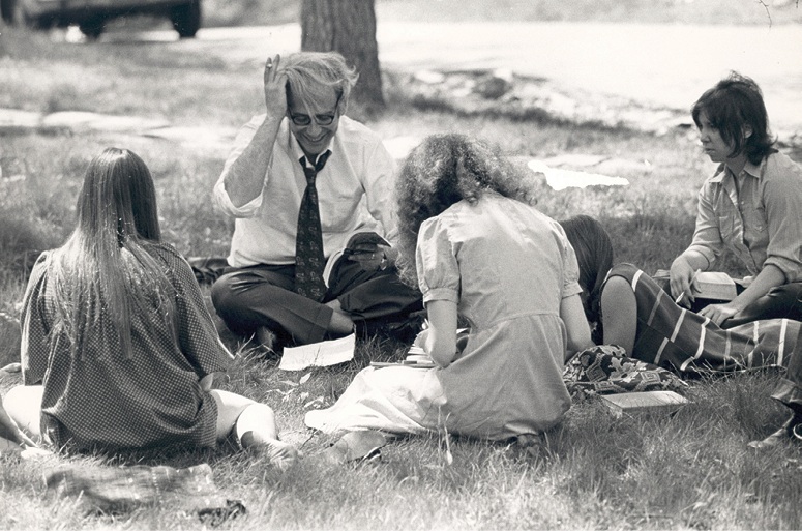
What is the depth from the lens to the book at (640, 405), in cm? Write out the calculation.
Edges: (605, 405), (690, 400)
True size parallel to the image plane ≈ 30.5 cm
Size in pixels = √((690 - 605)² + (405 - 400)²) = 85 px
Focal length ≈ 2040 px
Depth = focal length · true size / size in pixels = 2040 · 30.5 / 85 = 732.0 cm
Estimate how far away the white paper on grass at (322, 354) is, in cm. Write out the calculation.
Edges: (279, 363), (355, 347)
True size parallel to the image plane ≈ 32.9 cm
Size in pixels = √((355 - 279)² + (363 - 347)²) = 78 px
Depth = focal length · true size / size in pixels = 2040 · 32.9 / 78 = 860.5 cm
